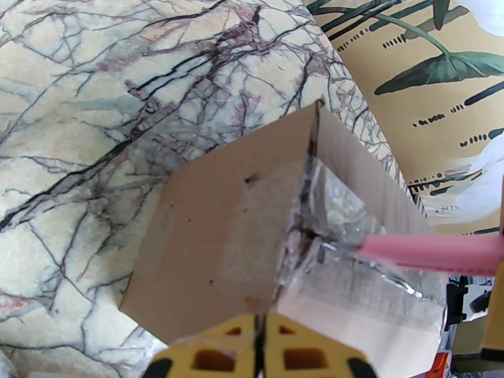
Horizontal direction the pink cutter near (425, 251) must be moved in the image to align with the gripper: left.
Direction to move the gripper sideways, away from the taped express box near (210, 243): right.
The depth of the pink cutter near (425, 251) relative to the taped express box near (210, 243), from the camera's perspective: closer.
